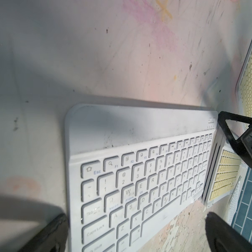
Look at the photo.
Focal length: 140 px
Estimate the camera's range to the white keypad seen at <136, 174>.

I'd say 13.3 centimeters.

